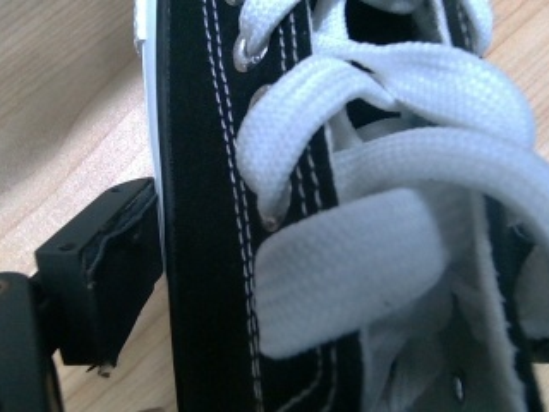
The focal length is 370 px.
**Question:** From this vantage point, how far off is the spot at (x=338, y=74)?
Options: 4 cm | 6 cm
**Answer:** 6 cm

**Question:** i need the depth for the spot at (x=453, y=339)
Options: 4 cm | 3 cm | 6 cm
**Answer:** 6 cm

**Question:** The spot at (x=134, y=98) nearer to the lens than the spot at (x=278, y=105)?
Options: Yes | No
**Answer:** No

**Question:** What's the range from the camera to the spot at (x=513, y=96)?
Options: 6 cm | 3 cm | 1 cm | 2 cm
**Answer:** 6 cm

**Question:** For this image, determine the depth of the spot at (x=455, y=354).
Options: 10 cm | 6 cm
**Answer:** 6 cm

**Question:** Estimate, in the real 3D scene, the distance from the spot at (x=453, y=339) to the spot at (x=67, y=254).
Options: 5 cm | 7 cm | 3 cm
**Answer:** 7 cm

